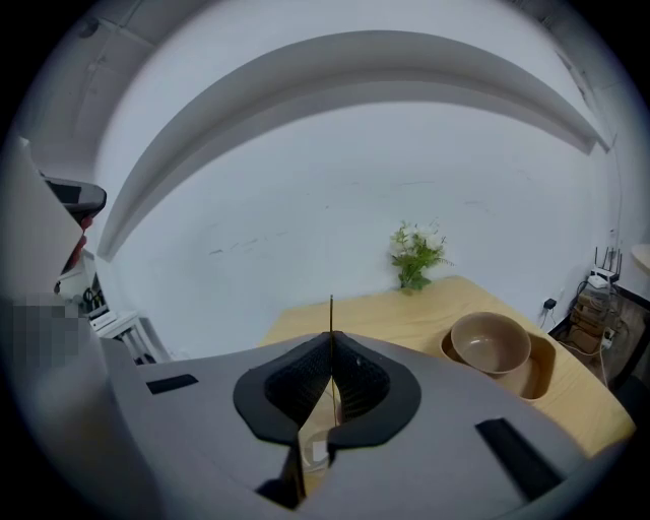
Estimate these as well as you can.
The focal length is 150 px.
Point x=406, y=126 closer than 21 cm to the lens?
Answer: no
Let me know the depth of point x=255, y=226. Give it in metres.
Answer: 0.474 m
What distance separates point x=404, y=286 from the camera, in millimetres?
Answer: 449 mm
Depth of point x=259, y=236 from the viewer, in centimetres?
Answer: 47.9 cm
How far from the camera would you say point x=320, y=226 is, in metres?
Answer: 0.446 m
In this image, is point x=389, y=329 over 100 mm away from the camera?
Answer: yes
